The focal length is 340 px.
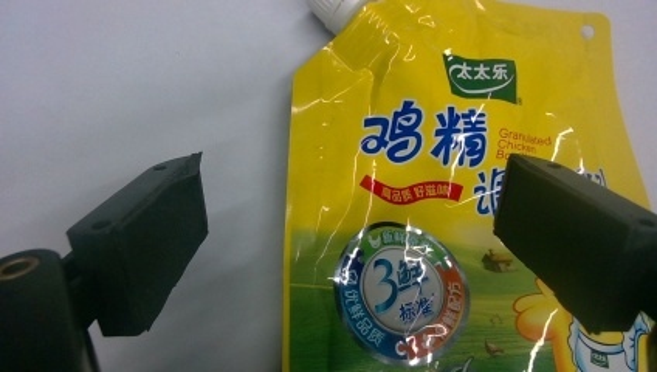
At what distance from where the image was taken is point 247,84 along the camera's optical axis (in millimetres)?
121

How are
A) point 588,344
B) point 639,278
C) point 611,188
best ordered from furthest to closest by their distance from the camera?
point 611,188
point 588,344
point 639,278

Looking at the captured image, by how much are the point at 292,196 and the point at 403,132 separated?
0.150 feet

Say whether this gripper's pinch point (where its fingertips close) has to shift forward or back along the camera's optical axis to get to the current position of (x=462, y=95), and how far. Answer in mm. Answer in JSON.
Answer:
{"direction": "forward", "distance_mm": 19}

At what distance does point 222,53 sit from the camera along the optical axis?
0.122 meters

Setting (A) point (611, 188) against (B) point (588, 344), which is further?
(A) point (611, 188)

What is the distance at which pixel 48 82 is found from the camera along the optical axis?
0.106 meters

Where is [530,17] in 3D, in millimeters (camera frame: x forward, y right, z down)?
(150, 91, -76)

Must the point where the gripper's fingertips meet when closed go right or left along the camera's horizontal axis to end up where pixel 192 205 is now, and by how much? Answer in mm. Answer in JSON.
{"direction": "left", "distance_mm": 38}

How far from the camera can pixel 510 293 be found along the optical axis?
4.21 inches

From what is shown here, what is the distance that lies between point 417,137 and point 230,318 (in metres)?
0.086

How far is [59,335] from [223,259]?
57mm

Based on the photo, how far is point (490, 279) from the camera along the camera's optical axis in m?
0.108

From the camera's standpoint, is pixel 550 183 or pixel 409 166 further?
pixel 409 166

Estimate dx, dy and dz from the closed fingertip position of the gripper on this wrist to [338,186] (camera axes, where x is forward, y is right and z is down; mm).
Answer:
(3, -1, 5)

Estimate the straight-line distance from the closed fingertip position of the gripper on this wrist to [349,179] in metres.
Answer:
0.005

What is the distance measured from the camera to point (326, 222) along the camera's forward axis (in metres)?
0.107

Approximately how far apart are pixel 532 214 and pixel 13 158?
5.69 inches

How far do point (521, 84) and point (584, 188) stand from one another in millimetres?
81

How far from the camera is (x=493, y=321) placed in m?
0.102

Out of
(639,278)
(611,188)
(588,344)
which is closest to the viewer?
(639,278)

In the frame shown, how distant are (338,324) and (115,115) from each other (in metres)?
0.096

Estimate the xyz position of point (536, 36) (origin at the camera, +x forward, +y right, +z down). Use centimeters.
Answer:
(14.8, 9.2, -6.6)

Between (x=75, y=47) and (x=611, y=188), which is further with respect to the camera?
(x=611, y=188)

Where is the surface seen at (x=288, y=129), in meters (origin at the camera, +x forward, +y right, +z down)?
(0.120, -0.014, -0.020)

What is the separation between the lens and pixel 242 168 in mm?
113

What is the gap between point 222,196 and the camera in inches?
4.31
